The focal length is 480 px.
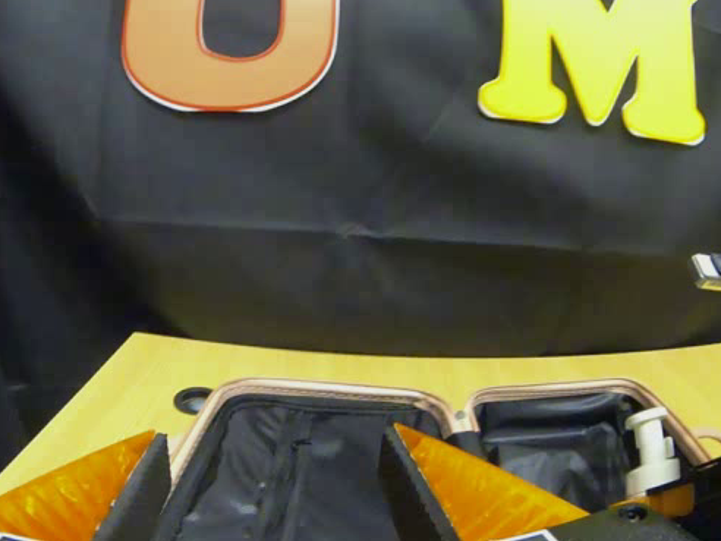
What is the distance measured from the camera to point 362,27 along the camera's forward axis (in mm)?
449

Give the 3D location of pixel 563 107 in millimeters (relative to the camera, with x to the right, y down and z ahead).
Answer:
(245, -207, 479)

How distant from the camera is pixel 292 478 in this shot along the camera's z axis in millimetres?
311

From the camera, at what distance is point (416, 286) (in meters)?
0.549

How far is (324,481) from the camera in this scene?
311 mm

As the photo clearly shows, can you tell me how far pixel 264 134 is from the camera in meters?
0.485

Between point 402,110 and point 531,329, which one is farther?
point 531,329

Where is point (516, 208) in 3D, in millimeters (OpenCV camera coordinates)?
(184, -78, 517)

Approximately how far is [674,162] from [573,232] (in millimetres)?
191

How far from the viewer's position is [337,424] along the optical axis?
0.373 meters

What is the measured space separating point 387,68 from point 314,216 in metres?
0.207

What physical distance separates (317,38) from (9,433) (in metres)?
0.753

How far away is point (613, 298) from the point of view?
0.562 m

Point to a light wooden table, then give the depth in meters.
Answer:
(113, 395), 0.433 meters

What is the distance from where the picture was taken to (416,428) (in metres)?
0.373

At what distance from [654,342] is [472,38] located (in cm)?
53.8

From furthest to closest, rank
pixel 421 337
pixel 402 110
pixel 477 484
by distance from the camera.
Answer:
pixel 421 337 > pixel 402 110 > pixel 477 484

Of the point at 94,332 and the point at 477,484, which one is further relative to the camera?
the point at 94,332
